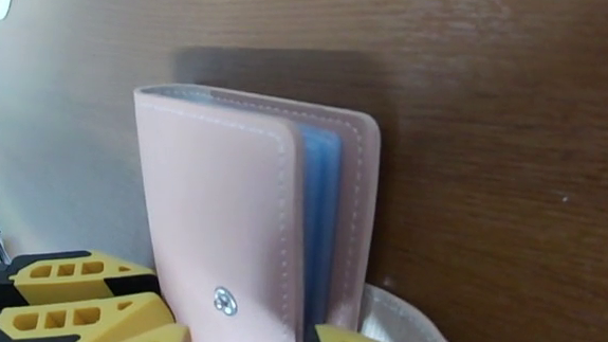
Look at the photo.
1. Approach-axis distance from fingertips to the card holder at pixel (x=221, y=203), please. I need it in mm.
27
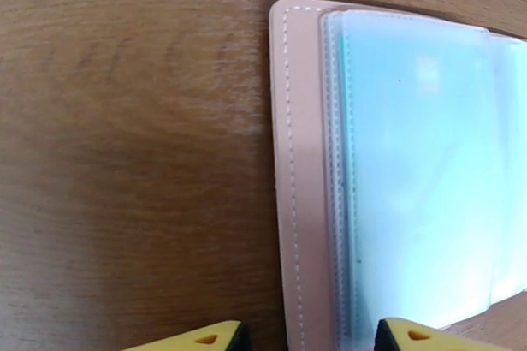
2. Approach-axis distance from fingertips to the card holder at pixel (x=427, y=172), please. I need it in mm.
28
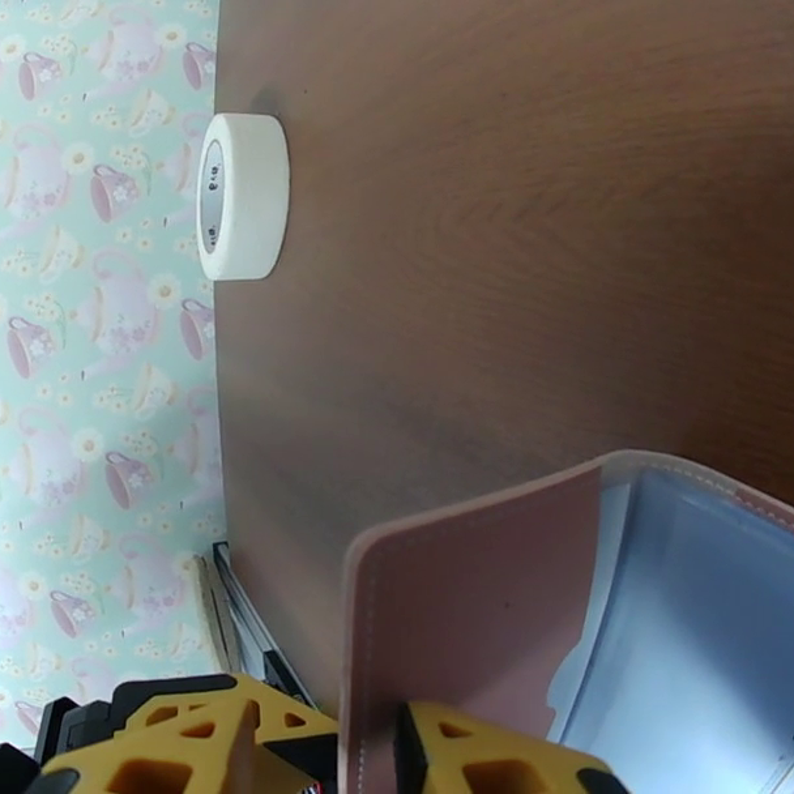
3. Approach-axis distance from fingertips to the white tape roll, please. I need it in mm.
261
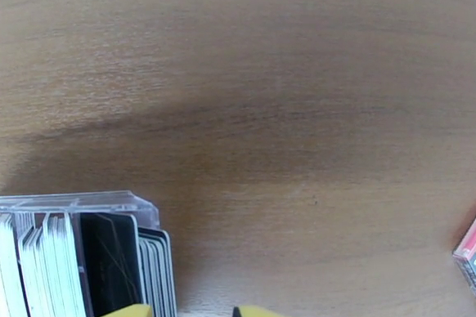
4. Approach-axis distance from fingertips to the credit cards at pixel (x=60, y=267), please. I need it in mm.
21
